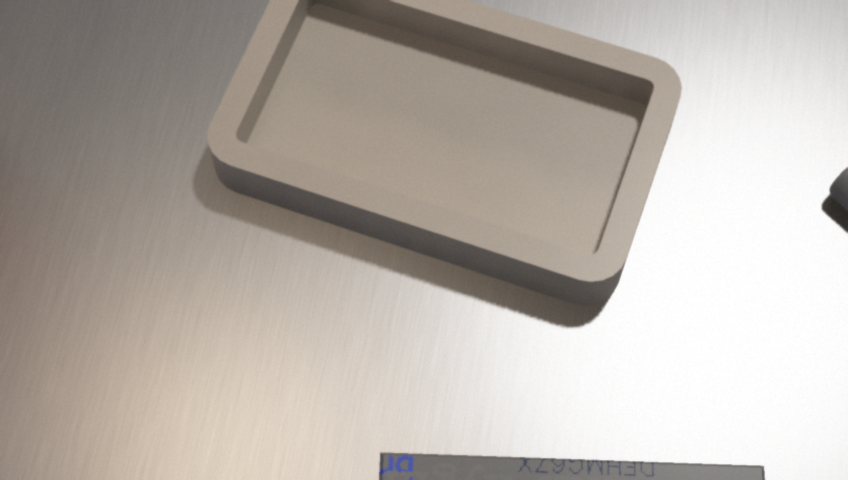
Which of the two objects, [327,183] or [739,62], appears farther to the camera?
[739,62]

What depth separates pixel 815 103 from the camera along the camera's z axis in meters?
0.398

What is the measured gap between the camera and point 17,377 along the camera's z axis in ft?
1.196

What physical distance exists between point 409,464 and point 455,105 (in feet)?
0.354

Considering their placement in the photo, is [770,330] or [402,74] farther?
[402,74]

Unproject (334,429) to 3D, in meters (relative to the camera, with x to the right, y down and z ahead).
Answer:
(-0.021, 0.045, 0.359)

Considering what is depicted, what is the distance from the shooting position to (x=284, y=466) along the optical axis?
1.166 ft

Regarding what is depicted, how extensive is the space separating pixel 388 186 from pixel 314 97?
0.033 metres

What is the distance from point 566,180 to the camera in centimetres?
38.4

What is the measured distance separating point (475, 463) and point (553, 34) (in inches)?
4.76

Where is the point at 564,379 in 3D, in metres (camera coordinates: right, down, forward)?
(0.034, 0.034, 0.365)

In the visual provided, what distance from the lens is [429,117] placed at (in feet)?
1.286

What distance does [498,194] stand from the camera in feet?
1.255

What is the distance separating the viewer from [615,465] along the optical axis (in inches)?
12.84

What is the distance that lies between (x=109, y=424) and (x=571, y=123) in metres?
0.139

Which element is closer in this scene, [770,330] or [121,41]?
[770,330]

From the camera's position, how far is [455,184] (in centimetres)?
38.4
